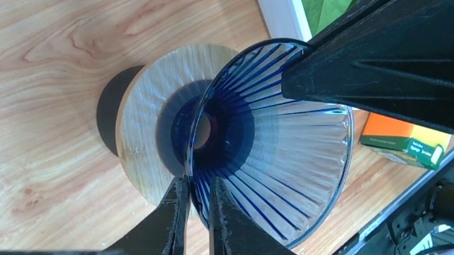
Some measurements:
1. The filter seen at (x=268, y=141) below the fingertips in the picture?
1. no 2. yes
1
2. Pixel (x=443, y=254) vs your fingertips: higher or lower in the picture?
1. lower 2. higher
1
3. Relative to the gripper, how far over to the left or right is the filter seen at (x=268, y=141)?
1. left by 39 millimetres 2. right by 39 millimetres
2
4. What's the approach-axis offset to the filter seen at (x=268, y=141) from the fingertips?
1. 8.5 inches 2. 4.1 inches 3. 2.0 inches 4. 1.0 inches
3
